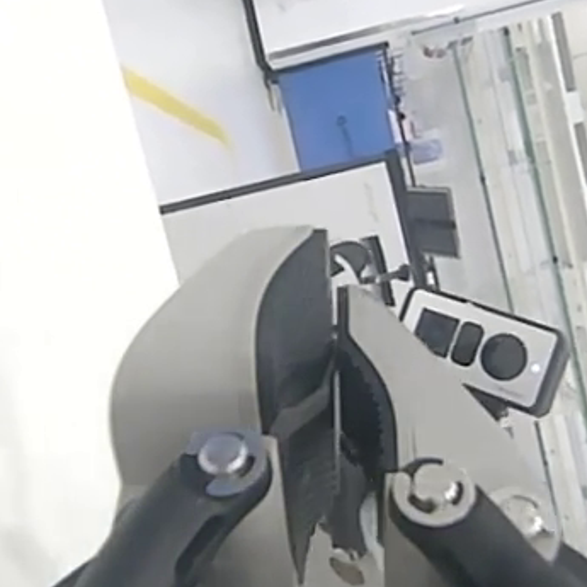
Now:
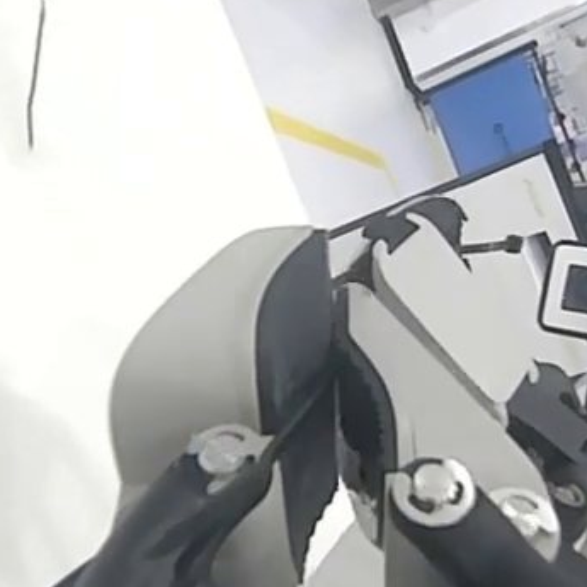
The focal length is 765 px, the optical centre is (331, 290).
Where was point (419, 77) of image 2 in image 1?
[271, 55]
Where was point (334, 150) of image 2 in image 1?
[180, 117]
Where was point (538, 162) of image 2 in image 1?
[379, 169]
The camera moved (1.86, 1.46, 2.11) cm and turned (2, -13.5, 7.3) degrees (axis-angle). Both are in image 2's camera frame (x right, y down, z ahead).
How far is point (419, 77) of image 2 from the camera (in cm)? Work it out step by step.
In image 1: (271, 55)
Lens distortion: small
With the camera's turn undone = (271, 55) rotated by (-2, 13.5, -7.3) degrees = (424, 81)
Shift in x = 424 - 419 = 5 px, too small to triangulate
Depth by eye ≈ 468.9 cm
